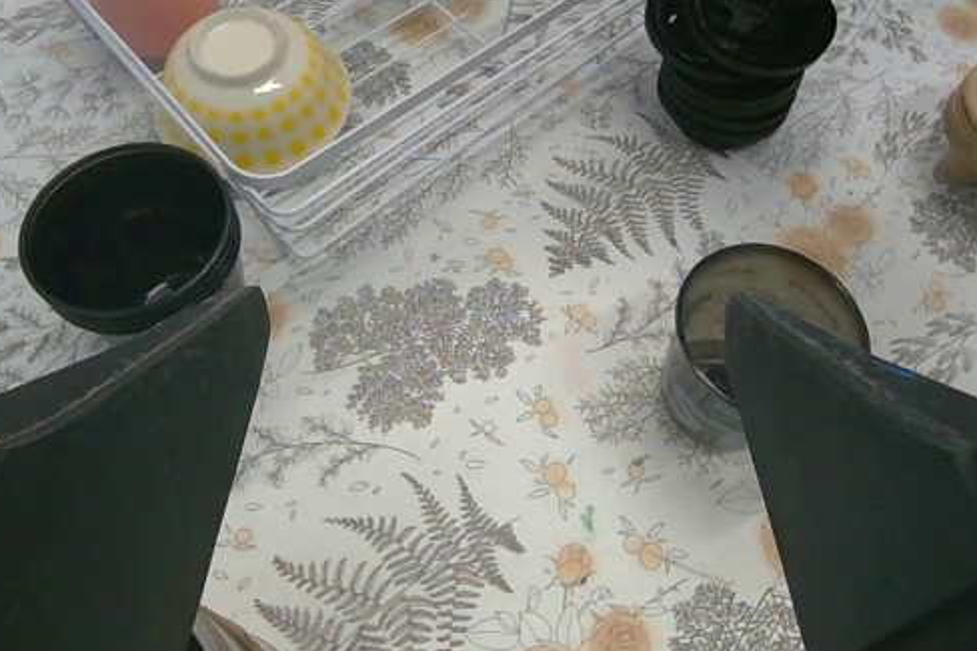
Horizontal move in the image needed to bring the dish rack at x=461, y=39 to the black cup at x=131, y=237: left.
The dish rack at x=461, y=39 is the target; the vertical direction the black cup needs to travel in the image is up.
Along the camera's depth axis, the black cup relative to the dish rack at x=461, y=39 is closer.
